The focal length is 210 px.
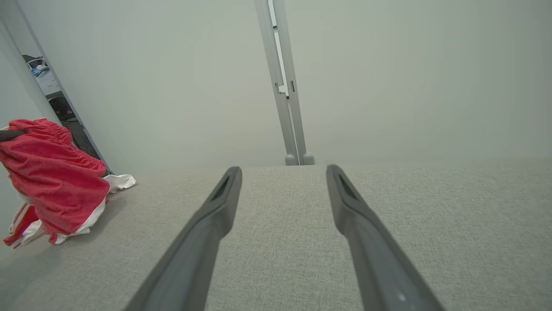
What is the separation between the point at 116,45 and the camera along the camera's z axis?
2.566ft

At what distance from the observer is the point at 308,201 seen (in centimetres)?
33.0

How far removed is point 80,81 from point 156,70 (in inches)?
16.88

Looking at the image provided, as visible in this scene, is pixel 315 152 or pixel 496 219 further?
pixel 315 152

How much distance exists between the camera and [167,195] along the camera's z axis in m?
0.443

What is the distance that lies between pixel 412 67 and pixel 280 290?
0.638 meters

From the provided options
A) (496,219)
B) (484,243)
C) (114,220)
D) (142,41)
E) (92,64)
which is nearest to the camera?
(484,243)

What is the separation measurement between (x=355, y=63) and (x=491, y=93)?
368 mm

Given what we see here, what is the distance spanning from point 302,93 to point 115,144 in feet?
3.116

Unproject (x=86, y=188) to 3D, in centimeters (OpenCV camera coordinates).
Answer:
(-36.0, 6.5, 39.1)

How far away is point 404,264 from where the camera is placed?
0.060 m

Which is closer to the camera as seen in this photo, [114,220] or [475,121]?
[114,220]

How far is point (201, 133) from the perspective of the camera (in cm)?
86.7

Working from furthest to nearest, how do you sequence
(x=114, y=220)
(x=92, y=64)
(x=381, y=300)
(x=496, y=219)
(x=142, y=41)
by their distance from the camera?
(x=92, y=64), (x=142, y=41), (x=114, y=220), (x=496, y=219), (x=381, y=300)

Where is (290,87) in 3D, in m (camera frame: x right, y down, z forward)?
(0.049, -0.220, 0.696)

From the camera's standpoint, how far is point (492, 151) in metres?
0.605

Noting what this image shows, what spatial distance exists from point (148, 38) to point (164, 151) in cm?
45.9

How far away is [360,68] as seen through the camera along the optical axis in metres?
0.611

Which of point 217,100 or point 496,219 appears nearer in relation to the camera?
point 496,219

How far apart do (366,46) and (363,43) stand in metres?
0.013

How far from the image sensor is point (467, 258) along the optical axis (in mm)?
203

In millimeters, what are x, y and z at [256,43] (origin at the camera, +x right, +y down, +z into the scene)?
(-60, -348, 662)

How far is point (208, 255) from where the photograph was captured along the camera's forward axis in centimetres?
7.0
